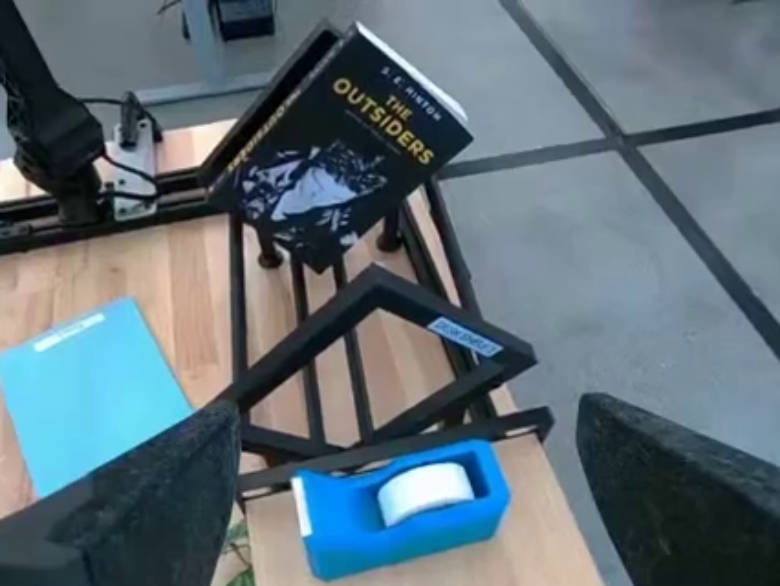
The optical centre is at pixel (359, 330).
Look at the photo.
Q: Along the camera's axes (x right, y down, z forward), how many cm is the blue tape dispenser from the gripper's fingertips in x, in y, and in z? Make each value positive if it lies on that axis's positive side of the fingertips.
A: (1.2, 8.3, 22.8)
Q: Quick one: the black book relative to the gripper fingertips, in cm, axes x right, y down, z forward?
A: (-3.2, -18.3, 40.5)
